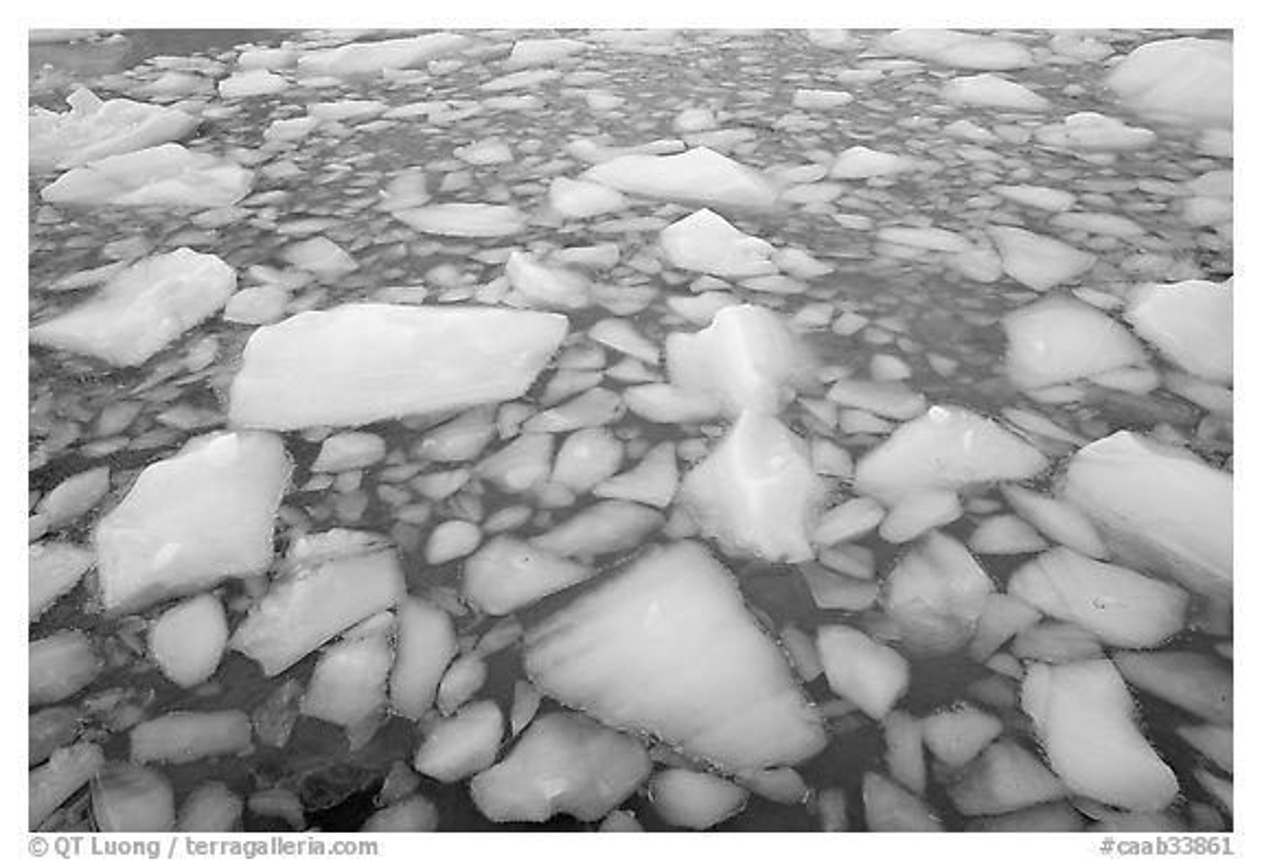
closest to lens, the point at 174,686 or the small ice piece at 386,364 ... The point at 174,686
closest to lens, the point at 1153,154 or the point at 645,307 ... The point at 645,307
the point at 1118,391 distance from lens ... 4.06 m
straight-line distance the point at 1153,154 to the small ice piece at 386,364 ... 3.61 m
